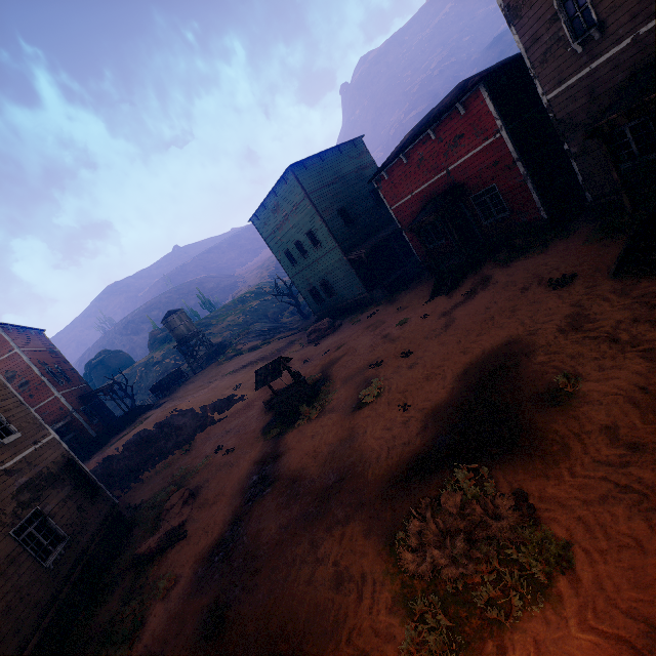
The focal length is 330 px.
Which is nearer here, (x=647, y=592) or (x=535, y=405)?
(x=647, y=592)

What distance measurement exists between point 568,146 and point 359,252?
41.1 feet

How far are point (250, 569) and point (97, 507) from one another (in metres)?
9.68

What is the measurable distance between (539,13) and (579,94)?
2711 millimetres

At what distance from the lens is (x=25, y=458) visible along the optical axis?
11711 mm

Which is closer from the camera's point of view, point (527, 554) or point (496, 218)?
point (527, 554)

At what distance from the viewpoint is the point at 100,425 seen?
2655cm

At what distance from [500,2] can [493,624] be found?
642 inches

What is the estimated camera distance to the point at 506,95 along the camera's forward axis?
13.4 meters

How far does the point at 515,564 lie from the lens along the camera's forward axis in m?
4.47

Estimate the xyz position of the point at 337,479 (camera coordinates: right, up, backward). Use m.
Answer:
(0.25, -3.87, -8.39)

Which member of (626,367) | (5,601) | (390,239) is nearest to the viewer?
(626,367)

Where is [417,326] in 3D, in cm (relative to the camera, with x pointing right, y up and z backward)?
(396, 7, -1448)

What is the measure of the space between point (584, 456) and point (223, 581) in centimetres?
791

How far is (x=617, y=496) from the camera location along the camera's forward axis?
445 cm

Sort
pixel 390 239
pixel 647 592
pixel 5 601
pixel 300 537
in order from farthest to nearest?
pixel 390 239
pixel 5 601
pixel 300 537
pixel 647 592

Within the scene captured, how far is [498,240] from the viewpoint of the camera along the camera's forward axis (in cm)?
1631

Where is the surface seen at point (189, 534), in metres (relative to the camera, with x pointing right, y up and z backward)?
(-4.45, -6.62, -10.52)

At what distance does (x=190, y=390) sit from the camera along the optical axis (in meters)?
27.9

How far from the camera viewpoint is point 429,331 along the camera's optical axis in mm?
13195

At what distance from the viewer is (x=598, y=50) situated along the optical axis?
9352mm

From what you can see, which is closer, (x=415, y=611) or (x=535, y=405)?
(x=415, y=611)

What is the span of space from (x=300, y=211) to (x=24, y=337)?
2327 centimetres
